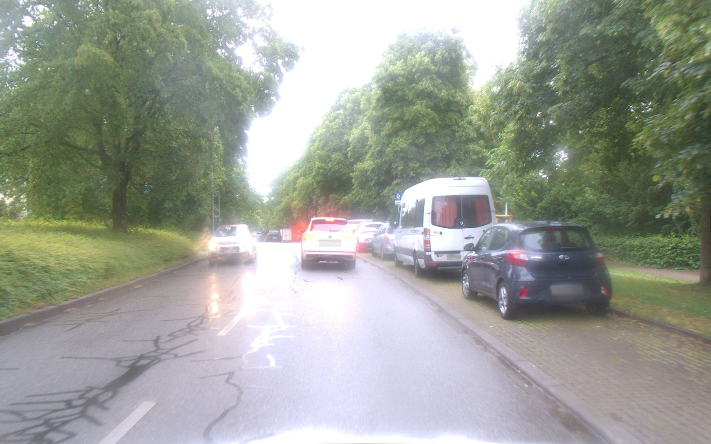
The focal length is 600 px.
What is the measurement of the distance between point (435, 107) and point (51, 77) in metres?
27.0

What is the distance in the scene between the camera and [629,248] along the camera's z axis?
1137 inches

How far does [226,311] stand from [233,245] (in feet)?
43.2

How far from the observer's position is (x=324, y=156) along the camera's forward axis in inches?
2478

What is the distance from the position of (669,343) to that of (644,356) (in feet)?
2.93

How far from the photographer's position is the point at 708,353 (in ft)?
22.3

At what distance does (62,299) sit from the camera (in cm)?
1142

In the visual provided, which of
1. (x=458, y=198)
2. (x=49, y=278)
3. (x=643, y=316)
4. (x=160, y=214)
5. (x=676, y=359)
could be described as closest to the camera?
(x=676, y=359)

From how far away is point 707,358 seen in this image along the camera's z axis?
6604 mm

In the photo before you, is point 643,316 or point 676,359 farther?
point 643,316

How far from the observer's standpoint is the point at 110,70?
16.6 meters

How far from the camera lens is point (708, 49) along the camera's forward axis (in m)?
5.72

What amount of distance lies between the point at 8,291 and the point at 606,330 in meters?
9.36

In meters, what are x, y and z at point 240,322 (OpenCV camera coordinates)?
(-1.85, 1.53, 9.15)

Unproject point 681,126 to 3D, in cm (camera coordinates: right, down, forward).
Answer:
(369, -101, 689)

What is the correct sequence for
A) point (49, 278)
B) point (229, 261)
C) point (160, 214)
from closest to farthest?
point (49, 278) < point (229, 261) < point (160, 214)

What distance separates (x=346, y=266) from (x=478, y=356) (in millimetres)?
14354

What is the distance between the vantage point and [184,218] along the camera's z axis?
131 ft

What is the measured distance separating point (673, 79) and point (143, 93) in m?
16.5

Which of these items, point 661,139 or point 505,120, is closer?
point 661,139

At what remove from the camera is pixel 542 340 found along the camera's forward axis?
7.85 m

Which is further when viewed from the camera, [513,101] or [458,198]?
[458,198]

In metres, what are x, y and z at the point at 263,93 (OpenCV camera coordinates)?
(-3.34, -4.07, 20.39)
